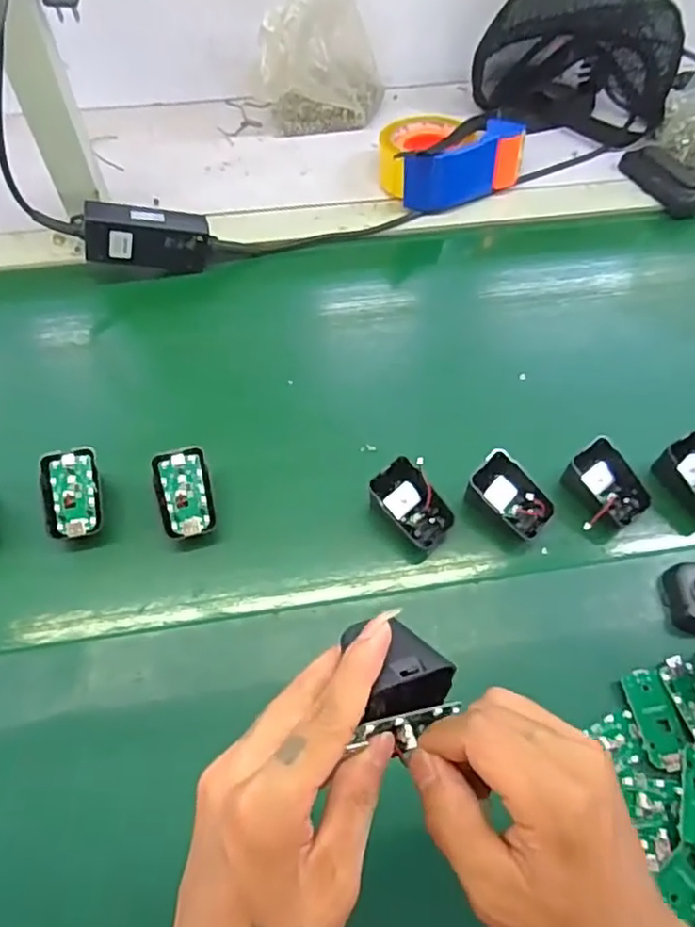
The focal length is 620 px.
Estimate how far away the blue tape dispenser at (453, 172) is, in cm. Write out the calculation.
Opposite edges: (402, 187), (524, 141)
Actual span ≈ 14.8 cm
Apparent span = √((524 - 402)² + (187 - 141)²) = 130 px
Depth = focal length × actual span / apparent span = 620 × 14.8 / 130 = 70.6 cm
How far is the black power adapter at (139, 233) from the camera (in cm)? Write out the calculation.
Opposite edges: (83, 229), (209, 248)
Actual span ≈ 12.6 cm
Apparent span = √((209 - 83)² + (248 - 229)²) = 127 px
Depth = focal length × actual span / apparent span = 620 × 12.6 / 127 = 61.5 cm
